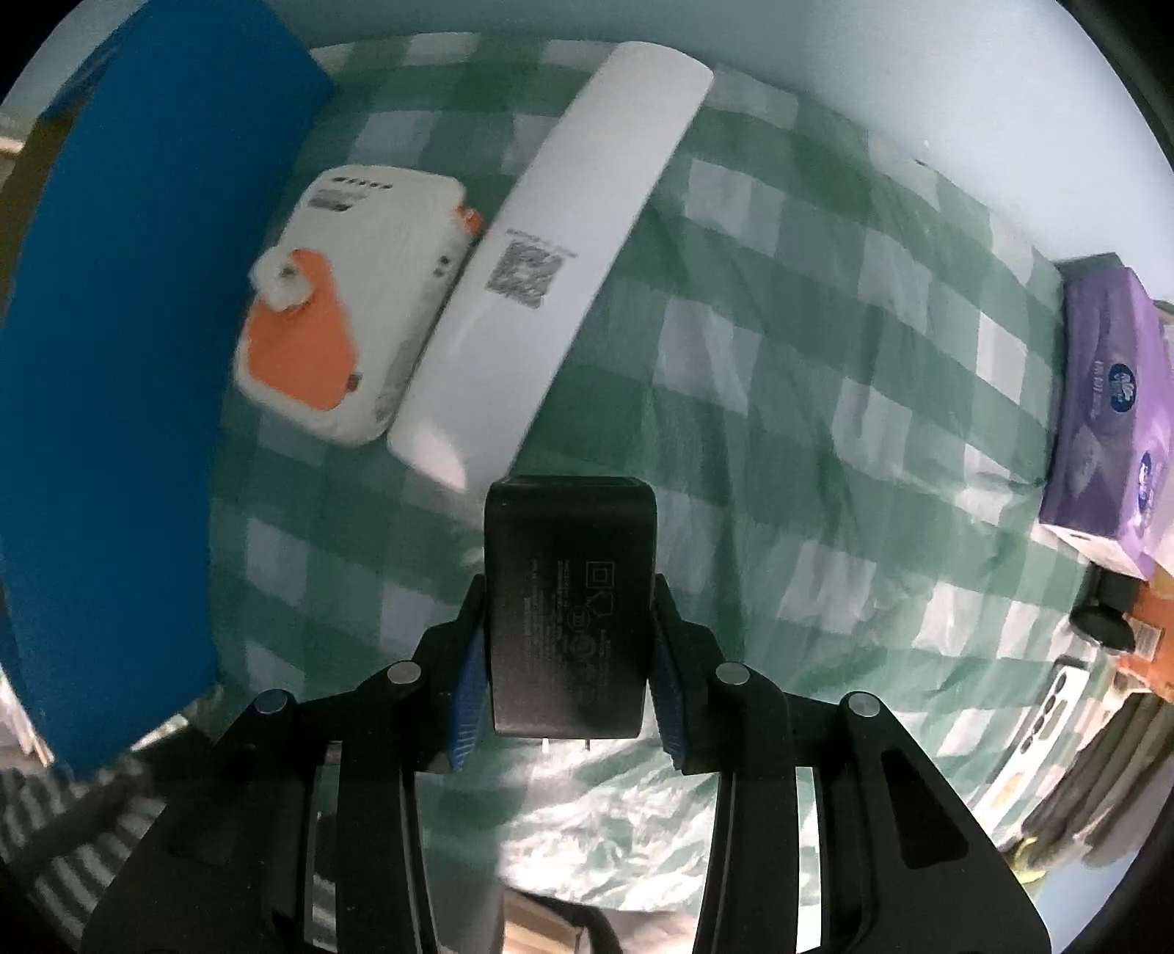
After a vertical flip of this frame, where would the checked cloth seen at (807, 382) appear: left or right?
Right
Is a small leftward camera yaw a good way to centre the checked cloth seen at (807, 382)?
No
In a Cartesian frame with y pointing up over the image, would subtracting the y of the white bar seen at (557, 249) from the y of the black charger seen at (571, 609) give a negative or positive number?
Negative
